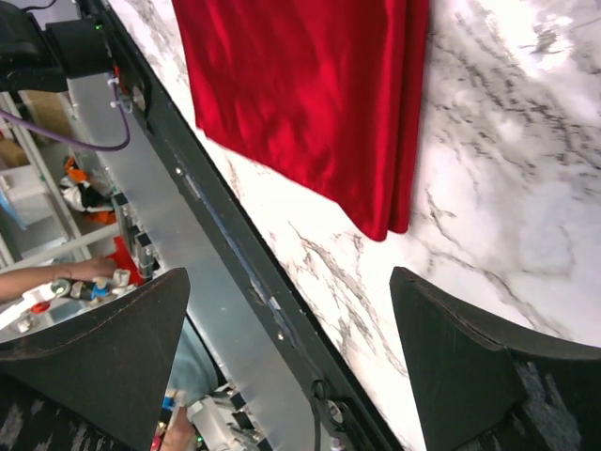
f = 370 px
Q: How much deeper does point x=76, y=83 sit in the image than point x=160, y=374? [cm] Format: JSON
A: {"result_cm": 65.2}
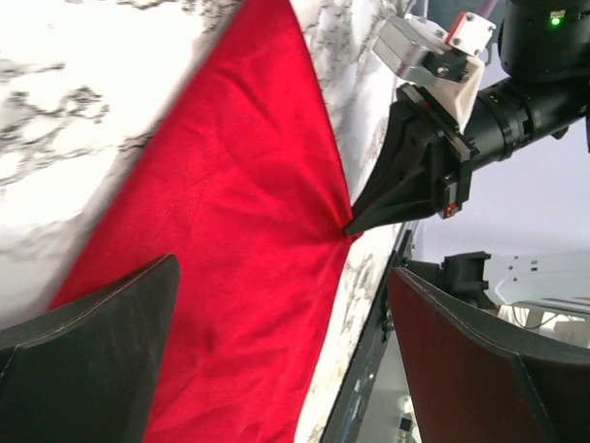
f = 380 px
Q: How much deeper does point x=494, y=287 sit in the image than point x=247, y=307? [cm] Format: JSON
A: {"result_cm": 31.3}
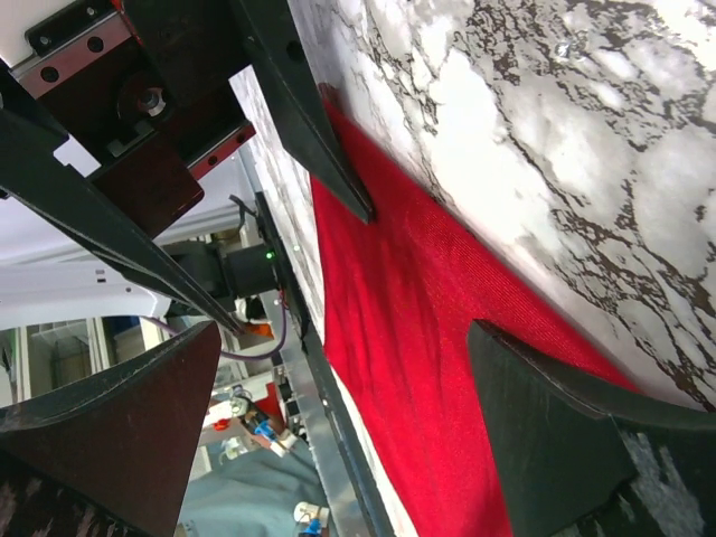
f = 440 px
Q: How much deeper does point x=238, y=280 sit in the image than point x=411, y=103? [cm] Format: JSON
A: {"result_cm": 38.8}
